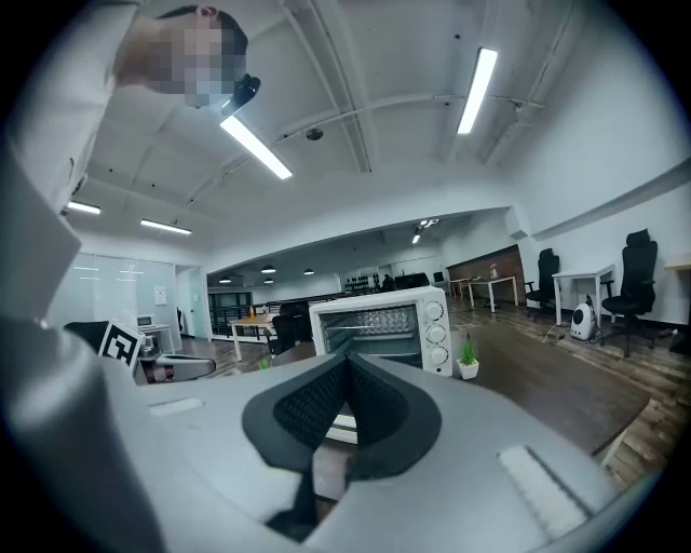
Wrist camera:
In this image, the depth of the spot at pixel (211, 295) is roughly 4.80 meters.
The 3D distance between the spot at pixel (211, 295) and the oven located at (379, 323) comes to 6.48 meters.
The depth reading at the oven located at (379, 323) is 0.69 meters.
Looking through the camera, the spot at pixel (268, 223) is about 3.55 meters away.
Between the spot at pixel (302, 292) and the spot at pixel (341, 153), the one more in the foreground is the spot at pixel (341, 153).
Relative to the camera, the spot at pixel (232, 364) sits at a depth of 2.41 meters.
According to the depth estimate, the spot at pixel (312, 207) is 3.25 meters from the camera.
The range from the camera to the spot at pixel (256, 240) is 3.66 meters.
